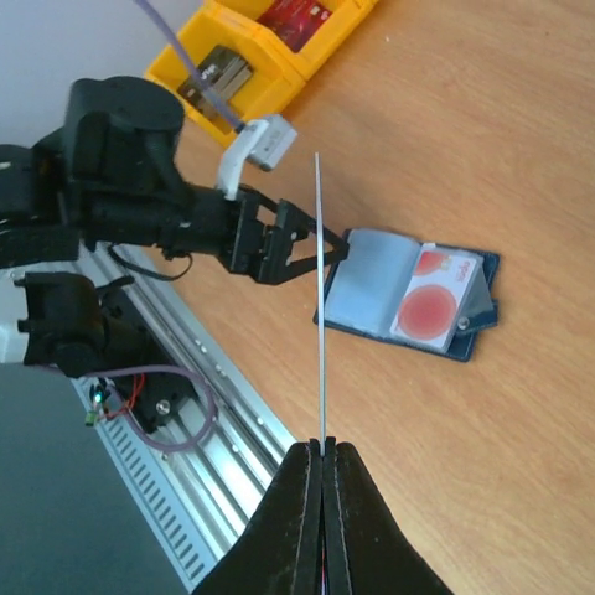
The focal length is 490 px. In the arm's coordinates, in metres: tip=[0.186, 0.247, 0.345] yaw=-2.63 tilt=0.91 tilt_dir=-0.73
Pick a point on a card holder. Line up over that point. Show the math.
Card holder: at (459, 350)
Going straight down, the gripper lands at: (321, 466)
Offset right in the image ≈ -0.009 m (as if seen from straight overhead; perspective puts the point's pixel right of the landing spot)
Offset up in the image ≈ 0.108 m
Image right, in the arm's axes = (cos(yaw), sin(yaw)) = (cos(-2.63), sin(-2.63)) = (-0.872, -0.490)
Image up, in the arm's axes = (-sin(yaw), cos(yaw)) = (0.490, -0.872)
Move = offset right · image right + offset up · image up = -0.009 · (-0.872, -0.490) + 0.108 · (0.490, -0.872) = (0.061, -0.090) m
Goal = tip + move = (0.186, 0.247) + (0.061, -0.090) = (0.247, 0.157) m
Distance to move = √(0.061² + (-0.090)²) = 0.109 m
Lined up before moving (within 0.02 m)? 0.109 ≥ 0.02, so no
